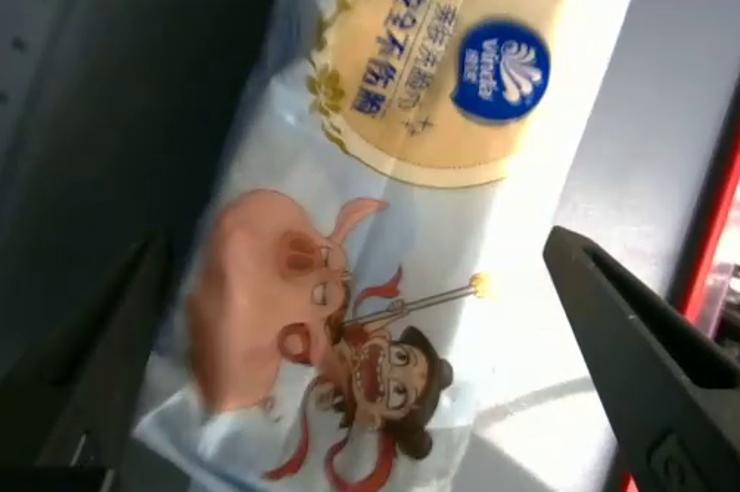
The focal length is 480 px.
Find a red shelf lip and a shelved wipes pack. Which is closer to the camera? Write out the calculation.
Red shelf lip: pixel (692, 304), depth ≈ 19.3 cm
Shelved wipes pack: pixel (420, 90), depth ≈ 10.6 cm
Compare the depths: 10.6 < 19.3
Answer: shelved wipes pack
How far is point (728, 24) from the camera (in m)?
0.19
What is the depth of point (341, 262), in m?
0.11
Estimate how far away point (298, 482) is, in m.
0.11
